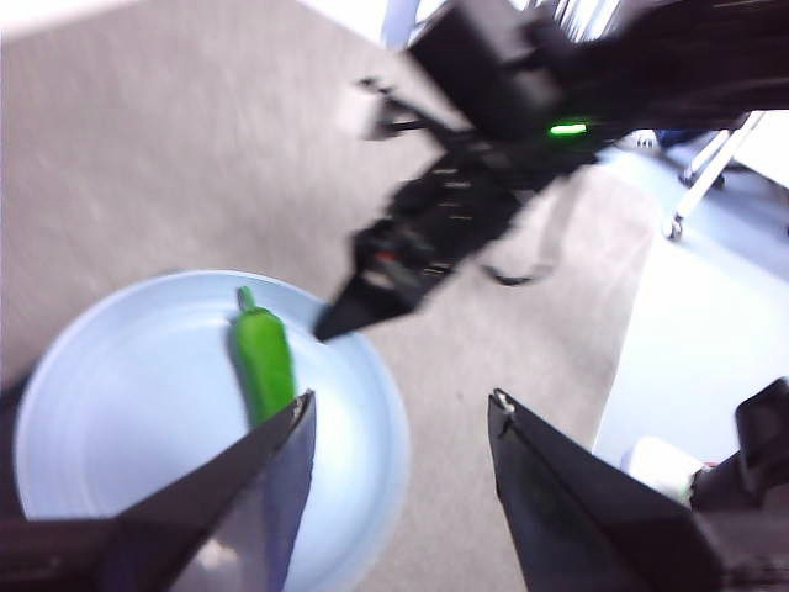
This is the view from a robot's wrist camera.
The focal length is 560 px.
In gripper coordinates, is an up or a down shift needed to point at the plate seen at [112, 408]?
Down
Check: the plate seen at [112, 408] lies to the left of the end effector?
Yes
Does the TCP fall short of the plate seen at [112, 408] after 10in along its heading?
No
